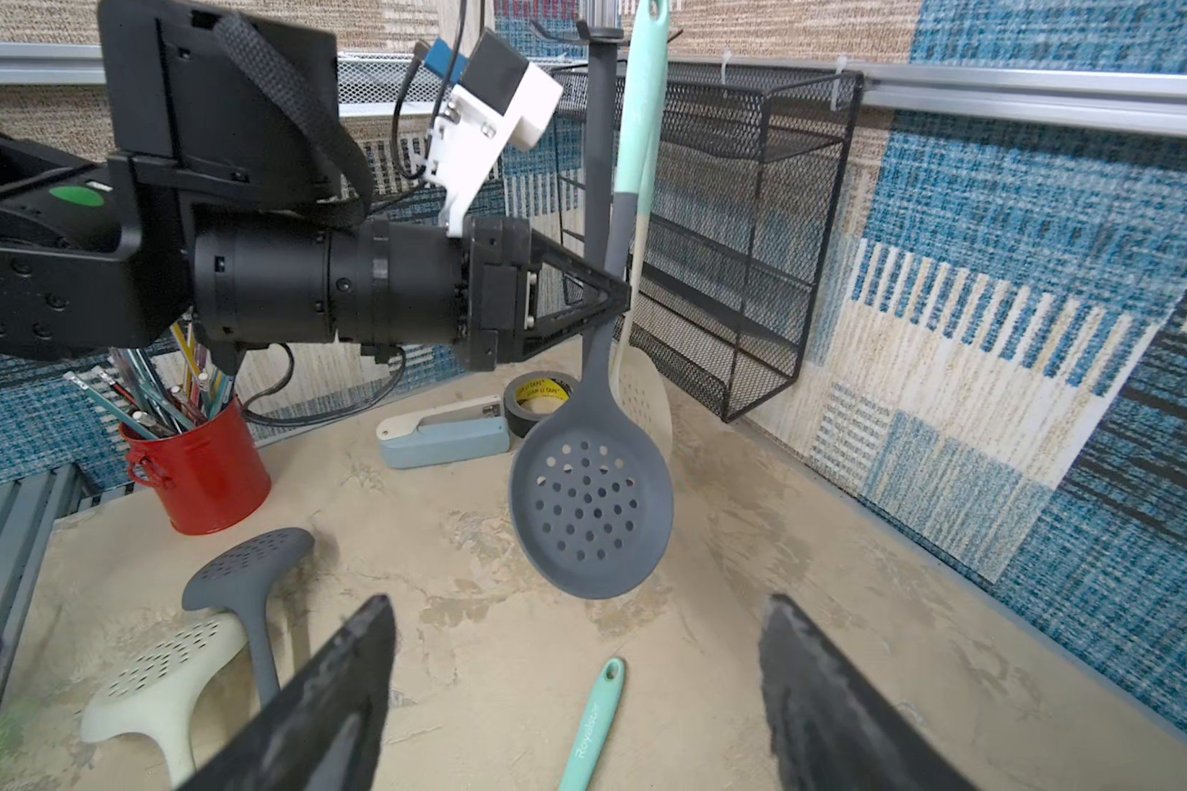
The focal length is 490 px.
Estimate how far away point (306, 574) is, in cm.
45.6
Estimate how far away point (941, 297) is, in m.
0.444
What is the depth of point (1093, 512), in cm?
39.1
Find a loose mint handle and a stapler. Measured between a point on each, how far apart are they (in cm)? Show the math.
Loose mint handle: at (593, 719), depth ≈ 34.9 cm
Stapler: at (442, 430), depth ≈ 56.9 cm
Difference across the image ≈ 23.5 cm
Depth difference = 56.9 - 34.9 = 22.0 cm
Straight-line distance = sqrt(difference across the image^2 + depth difference^2) = sqrt(23.5^2 + 22.0^2) = 32.2 cm
